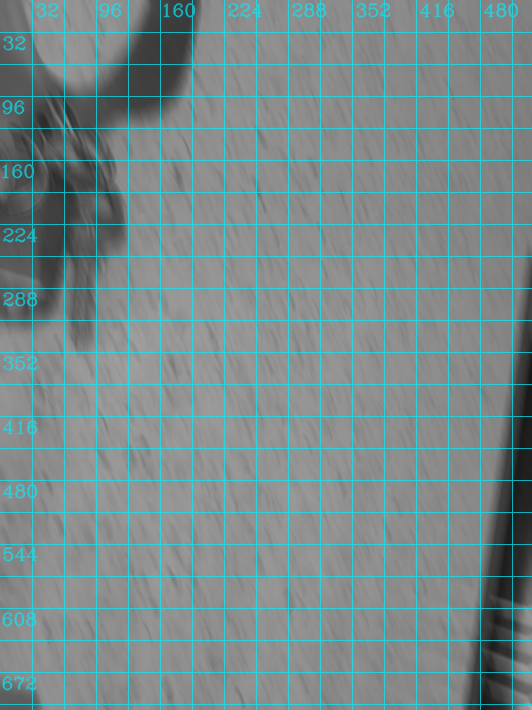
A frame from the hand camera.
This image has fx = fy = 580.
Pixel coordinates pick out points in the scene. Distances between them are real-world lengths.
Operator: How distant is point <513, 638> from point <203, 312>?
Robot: I'd say 13.2 inches.
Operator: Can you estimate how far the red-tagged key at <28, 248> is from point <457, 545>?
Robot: Close to 11.8 inches.
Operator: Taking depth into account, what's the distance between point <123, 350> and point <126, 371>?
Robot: That's roughly 0.3 inches.
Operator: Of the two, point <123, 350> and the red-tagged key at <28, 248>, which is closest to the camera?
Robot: The nearer one is the red-tagged key at <28, 248>.
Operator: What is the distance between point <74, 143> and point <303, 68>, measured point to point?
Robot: It comes to 4.7 inches.
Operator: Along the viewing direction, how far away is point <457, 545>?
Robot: About 13.8 inches from the camera.
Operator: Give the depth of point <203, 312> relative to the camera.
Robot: Approximately 8.5 inches.
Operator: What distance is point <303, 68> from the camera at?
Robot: I'd estimate 10.0 inches.
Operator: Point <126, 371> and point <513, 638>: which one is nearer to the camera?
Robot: Point <126, 371>, it seems.
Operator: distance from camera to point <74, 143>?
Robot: 7.1 inches from the camera.
